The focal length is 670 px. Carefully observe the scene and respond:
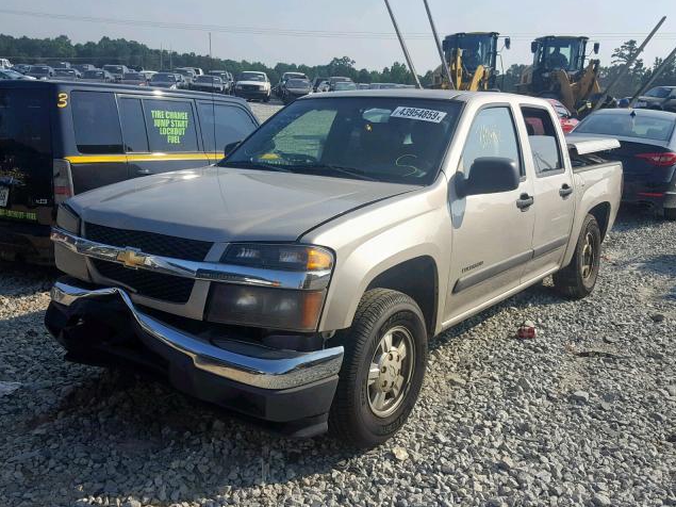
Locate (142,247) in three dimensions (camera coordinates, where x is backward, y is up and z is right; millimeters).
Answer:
(-3171, 28, -928)

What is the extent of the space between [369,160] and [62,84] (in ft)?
10.6

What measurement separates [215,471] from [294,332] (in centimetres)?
81

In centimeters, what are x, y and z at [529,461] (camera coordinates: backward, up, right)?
(-344, -107, 99)

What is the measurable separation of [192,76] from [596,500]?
4672 centimetres

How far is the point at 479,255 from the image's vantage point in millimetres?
4183

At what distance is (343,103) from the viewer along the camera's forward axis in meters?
4.67

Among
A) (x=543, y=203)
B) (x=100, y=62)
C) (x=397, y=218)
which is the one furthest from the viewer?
(x=100, y=62)

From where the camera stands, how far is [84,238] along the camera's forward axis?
3.43m

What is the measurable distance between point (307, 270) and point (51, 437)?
1643 mm

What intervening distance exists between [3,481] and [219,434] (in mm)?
1010

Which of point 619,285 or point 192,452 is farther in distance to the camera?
point 619,285

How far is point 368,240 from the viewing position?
320cm

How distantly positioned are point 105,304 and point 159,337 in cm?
38

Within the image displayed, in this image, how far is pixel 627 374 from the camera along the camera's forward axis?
462 cm

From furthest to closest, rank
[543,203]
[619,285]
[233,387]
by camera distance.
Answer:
[619,285]
[543,203]
[233,387]

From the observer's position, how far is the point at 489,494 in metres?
3.15

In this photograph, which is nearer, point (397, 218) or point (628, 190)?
point (397, 218)

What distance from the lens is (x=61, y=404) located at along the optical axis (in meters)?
3.74

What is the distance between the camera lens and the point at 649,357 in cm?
496

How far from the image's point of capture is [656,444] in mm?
3688

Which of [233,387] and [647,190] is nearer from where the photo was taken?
[233,387]

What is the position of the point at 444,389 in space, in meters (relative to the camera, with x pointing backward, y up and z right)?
(-4.23, -0.86, 0.67)
